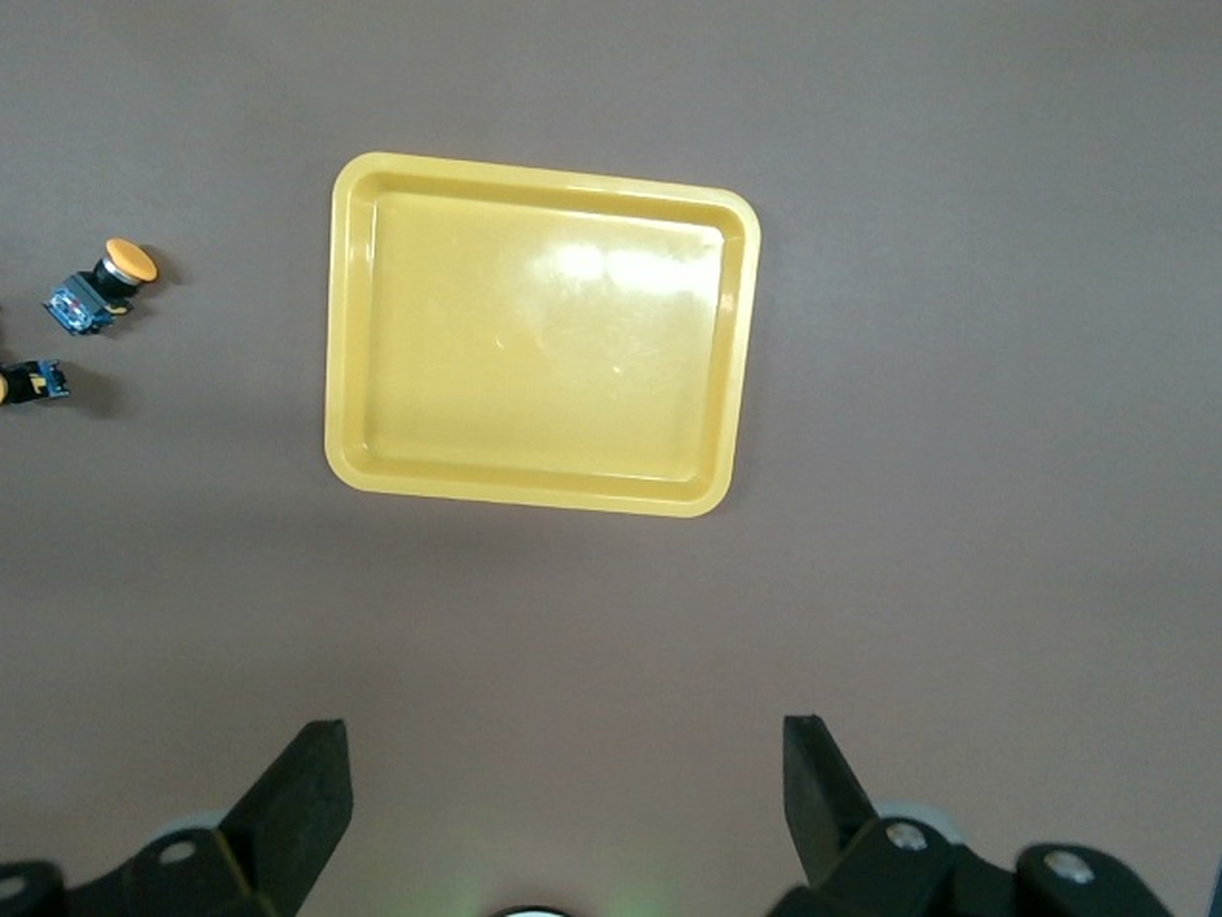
Q: Express the location of the orange-yellow button relative to the camera as a 3D vector in inches, with the axes being x right, y down, z forward.
A: -14.8, -6.1, 22.1
